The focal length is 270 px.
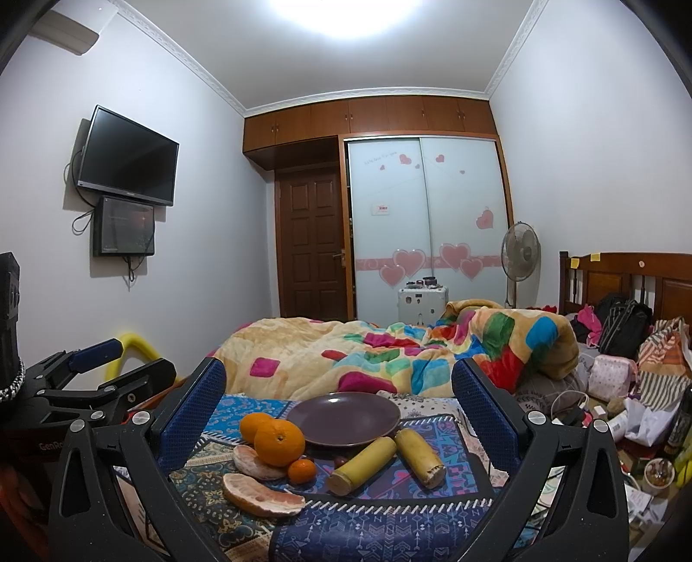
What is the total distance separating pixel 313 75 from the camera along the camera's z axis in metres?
1.828

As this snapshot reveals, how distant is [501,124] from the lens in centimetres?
180.8

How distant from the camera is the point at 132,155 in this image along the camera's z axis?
3.229ft

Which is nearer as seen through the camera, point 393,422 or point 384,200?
point 393,422

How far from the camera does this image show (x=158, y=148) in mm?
1170

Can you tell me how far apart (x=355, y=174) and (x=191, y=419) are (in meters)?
2.448

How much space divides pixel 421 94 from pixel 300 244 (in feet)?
6.906

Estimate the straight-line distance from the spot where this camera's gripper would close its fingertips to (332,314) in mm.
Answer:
2861

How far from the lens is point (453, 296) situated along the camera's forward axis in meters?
2.153

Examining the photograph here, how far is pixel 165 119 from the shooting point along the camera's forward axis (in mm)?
1257

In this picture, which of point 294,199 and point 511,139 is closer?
point 511,139

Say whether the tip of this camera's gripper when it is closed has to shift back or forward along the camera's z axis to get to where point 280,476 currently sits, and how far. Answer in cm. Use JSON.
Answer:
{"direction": "forward", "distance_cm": 14.7}

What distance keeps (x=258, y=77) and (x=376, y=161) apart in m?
1.350

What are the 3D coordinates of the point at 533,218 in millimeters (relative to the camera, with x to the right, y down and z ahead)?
(1532, -537, 1636)

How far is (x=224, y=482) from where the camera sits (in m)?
0.235

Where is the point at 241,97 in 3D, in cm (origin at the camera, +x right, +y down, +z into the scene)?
(-96.0, -187.0, 203.4)

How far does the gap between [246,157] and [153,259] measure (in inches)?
65.42

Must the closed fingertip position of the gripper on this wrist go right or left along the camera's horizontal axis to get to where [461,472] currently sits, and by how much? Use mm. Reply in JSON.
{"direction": "right", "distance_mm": 156}

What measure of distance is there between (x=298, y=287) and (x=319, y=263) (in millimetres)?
373

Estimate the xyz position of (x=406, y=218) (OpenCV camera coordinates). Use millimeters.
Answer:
(589, -597, 2216)

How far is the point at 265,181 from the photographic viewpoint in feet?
9.856

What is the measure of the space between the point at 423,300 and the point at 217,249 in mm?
1675

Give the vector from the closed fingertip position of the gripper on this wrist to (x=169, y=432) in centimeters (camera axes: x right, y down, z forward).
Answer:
(-5.4, 0.9, -6.7)

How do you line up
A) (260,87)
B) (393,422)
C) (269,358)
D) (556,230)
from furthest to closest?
(260,87)
(556,230)
(269,358)
(393,422)

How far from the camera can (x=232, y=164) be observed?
223.7cm

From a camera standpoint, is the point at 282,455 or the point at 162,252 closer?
the point at 282,455

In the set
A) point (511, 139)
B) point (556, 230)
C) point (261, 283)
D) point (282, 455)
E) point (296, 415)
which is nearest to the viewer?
point (282, 455)
